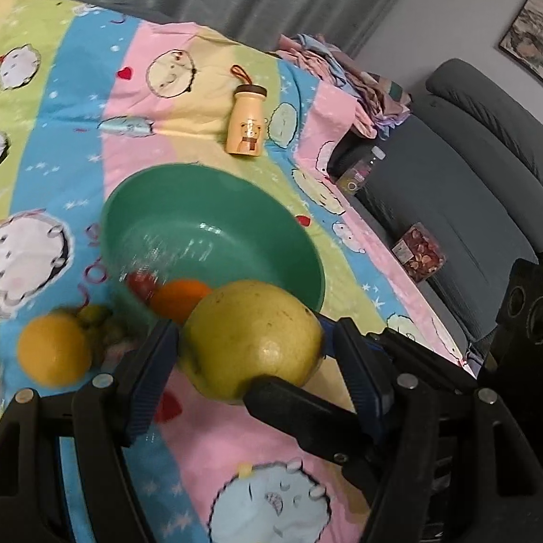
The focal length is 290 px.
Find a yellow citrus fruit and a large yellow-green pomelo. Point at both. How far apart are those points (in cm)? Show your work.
Yellow citrus fruit: at (52, 350), depth ≈ 14.2 cm
Large yellow-green pomelo: at (252, 341), depth ≈ 9.6 cm
Offset across the image ≈ 13.3 cm
Depth offset = 14.2 - 9.6 = 4.6 cm
Straight-line distance = √(offset across the image² + depth offset²) = √(13.3² + 4.6²) = 14.1 cm
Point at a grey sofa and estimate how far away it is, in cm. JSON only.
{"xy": [496, 186], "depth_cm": 67.7}
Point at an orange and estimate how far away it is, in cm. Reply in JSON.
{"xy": [179, 297], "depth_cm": 21.9}
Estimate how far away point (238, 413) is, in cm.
21.5
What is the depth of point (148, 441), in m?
0.166
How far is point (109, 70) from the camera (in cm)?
36.1
